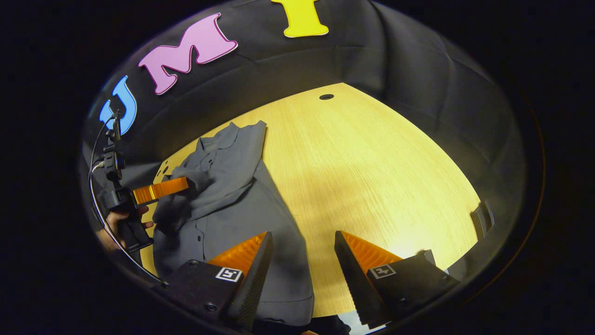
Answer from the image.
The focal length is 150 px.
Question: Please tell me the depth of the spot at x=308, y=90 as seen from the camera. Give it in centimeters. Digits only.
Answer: 55.5

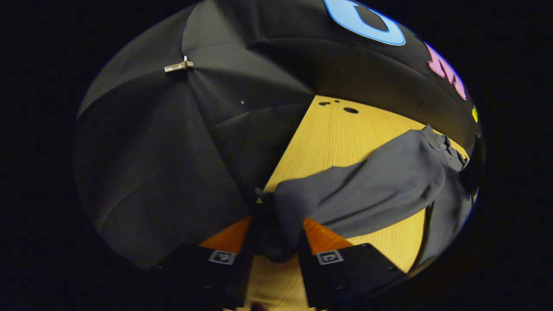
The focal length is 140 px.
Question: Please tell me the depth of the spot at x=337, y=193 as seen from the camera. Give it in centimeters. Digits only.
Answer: 16.1

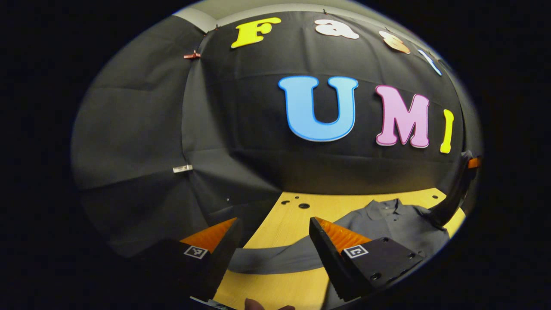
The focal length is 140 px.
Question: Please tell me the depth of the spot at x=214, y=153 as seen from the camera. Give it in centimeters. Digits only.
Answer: 62.6

